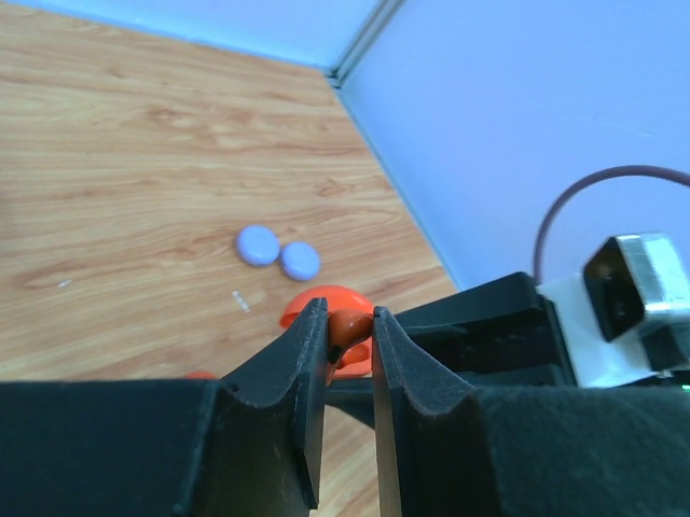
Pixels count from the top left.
How much farther from the viewer is pixel (264, 162) than pixel (235, 326)? Reply in plain English.
Along the optical axis, pixel (264, 162) lies beyond pixel (235, 326) by 15.5 centimeters.
How much farther from the viewer is pixel (107, 198) than pixel (190, 431)? Reply in plain English.
Along the optical axis, pixel (107, 198) lies beyond pixel (190, 431) by 37.9 centimeters.
How much farther from the viewer is pixel (588, 316) than pixel (41, 391)? Reply in plain English.
Along the optical axis, pixel (588, 316) lies beyond pixel (41, 391) by 17.5 centimeters.
What is the distance between the camera and pixel (505, 281)? Reply in plain English.
Relative to the camera, pixel (505, 281) sits at a depth of 21.7 centimeters.
Find the real distance, not the image one, between pixel (588, 316) and pixel (190, 431). Reply in plain English.
From pixel (588, 316) to pixel (190, 431) it is 22.0 centimeters.
Distance of pixel (505, 281) relative to pixel (264, 162)? Reply in plain English.
Pixel (505, 281) lies at a distance from pixel (264, 162) of about 43.8 centimeters.
How far from pixel (41, 391) is pixel (107, 198)? Reply in plain English.
The Euclidean distance from pixel (107, 198) to pixel (41, 391) measures 44.1 centimeters.
